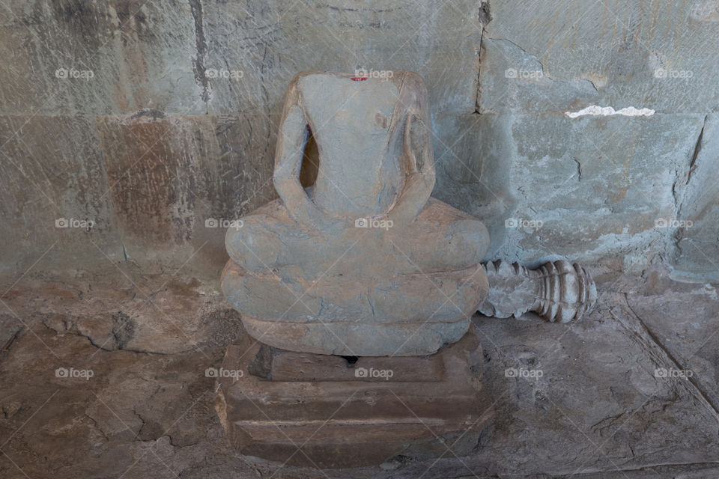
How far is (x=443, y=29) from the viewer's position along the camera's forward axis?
313 centimetres

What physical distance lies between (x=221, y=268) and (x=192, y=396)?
3.71 feet

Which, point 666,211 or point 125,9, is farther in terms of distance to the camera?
point 666,211

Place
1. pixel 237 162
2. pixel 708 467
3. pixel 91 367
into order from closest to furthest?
pixel 708 467
pixel 91 367
pixel 237 162

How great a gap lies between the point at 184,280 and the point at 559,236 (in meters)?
2.54

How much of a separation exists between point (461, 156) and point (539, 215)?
67 centimetres

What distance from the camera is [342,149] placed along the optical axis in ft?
8.77

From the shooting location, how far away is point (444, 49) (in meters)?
3.18

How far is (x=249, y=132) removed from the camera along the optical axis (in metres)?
3.33

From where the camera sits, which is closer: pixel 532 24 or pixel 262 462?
pixel 262 462

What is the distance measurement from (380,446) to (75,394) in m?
1.56

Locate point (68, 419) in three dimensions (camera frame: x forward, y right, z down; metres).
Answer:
(2.53, -1.37, 0.85)

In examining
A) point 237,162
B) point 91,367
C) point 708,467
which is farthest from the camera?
point 237,162

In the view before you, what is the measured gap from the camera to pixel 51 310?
3383 millimetres

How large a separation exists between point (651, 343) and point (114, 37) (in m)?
3.55

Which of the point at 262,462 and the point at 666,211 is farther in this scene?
the point at 666,211

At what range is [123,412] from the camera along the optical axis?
258 centimetres

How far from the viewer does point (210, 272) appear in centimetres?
367

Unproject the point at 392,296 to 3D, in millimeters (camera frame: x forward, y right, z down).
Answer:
(2561, 158, 272)

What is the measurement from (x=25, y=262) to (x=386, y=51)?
2697 mm

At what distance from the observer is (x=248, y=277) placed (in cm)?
254

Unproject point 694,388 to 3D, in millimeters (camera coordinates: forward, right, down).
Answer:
(2750, 1711, 763)

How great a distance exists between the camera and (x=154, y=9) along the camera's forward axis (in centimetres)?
303
